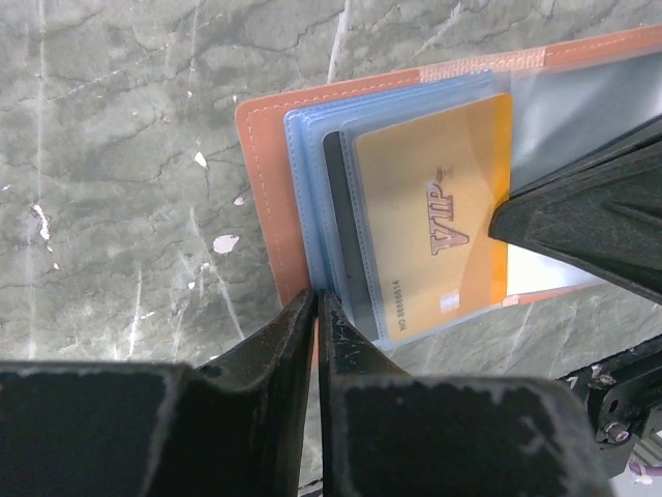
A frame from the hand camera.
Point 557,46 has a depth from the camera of 5.8 in.
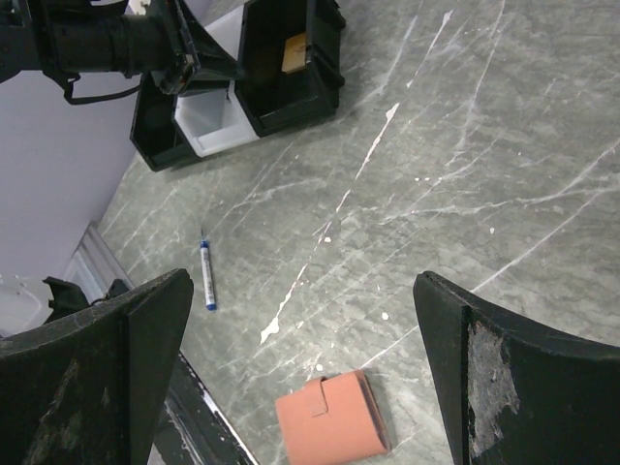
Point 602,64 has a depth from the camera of 12.8 in.
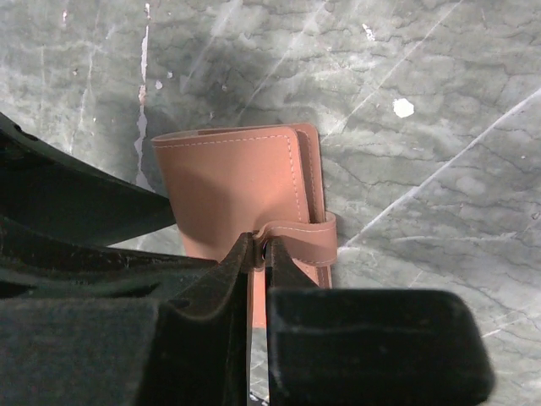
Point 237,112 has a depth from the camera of 5.9 in.
